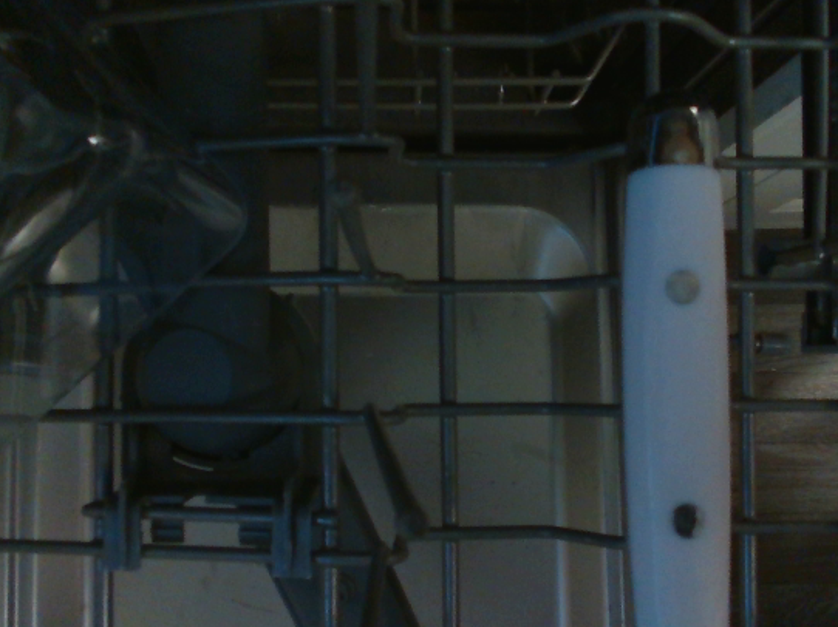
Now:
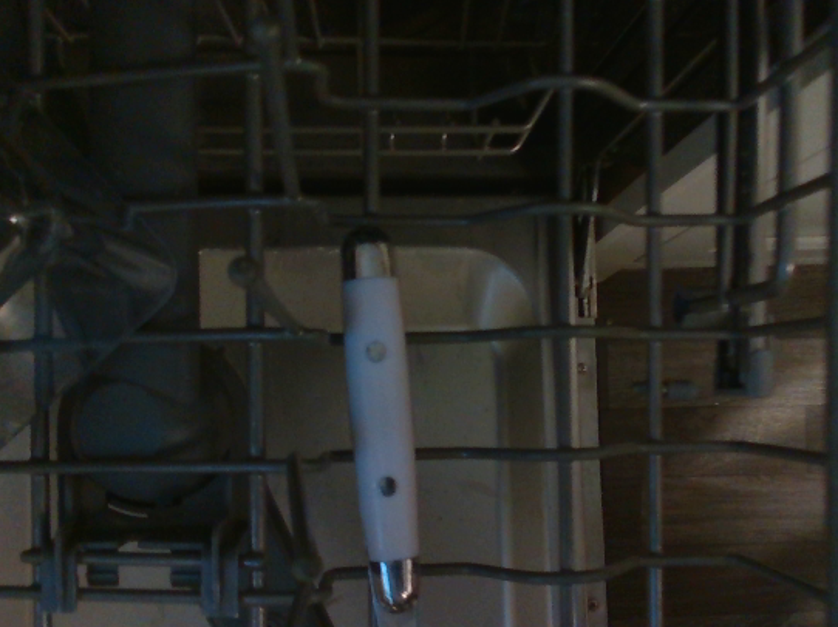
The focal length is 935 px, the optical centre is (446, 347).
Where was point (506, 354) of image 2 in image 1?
[561, 315]
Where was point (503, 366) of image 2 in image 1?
[557, 328]
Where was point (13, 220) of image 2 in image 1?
[92, 141]
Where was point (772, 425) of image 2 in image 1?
[831, 392]
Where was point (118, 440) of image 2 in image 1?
[186, 390]
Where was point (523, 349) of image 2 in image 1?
[579, 309]
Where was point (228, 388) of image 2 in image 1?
[296, 338]
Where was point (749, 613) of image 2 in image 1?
[803, 584]
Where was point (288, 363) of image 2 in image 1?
[339, 323]
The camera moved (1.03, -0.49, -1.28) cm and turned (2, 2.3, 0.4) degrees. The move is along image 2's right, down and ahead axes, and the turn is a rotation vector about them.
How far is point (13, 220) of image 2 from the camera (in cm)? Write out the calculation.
Same point in image 1: (92, 141)
Lens distortion: small
Corrected for the turn = (92, 141) rotated by (-2, -2.3, -0.4) degrees = (50, 175)
Disparity in y = 175 − 220 = -45 px
Pixels from centre = 175 − 347 = -172 px
Depth = (focal length × move down − pixels from centre × move ahead) / disparity = (935 × (-0.49) − (-172) × (-1.28)) / (-45) = (-458.15 − 220.16) / (-45) = -678.31 / (-45) = 15.1 cm
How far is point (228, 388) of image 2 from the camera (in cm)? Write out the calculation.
Same point in image 1: (296, 338)
Lens distortion: small
Corrected for the turn = (296, 338) rotated by (-2, -2.3, -0.4) degrees = (257, 372)
Disparity in x = 257 − 228 = 29 px
Pixels from centre = 257 − 446 = -189 px
Depth = (focal length × move right − pixels from centre × move ahead) / disparity = (935 × 1.03 − (-189) × (-1.28)) / 29 = (963.05 − 241.92) / 29 = 721.13 / 29 = 24.9 cm
